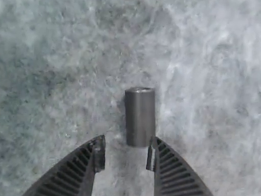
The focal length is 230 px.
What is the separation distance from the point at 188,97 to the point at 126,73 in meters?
0.046

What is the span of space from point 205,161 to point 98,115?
8.6cm

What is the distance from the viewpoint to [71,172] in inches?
3.85

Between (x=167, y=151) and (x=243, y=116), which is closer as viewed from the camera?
(x=167, y=151)

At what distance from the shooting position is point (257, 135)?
17.2 cm

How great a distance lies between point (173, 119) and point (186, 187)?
0.073 metres

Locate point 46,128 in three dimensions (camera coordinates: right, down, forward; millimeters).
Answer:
(-54, 20, 145)

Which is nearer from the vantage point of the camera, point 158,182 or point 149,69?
point 158,182

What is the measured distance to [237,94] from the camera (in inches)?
6.53

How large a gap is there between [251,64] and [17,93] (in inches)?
6.22

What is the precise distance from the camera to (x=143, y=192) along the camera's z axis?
16.3cm

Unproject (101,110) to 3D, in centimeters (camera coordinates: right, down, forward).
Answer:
(-1.9, 0.8, 14.9)

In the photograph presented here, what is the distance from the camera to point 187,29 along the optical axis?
0.506 ft

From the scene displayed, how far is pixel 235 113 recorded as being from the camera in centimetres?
16.7

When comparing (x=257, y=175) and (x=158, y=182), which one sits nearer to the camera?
(x=158, y=182)

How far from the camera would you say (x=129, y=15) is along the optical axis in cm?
14.6

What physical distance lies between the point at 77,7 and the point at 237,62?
0.370 feet

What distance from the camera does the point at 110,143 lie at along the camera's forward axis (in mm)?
153

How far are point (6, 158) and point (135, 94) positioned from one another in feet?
0.303

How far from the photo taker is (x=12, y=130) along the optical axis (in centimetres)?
14.1

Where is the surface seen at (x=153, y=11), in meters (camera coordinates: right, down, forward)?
(0.015, -0.055, 0.149)
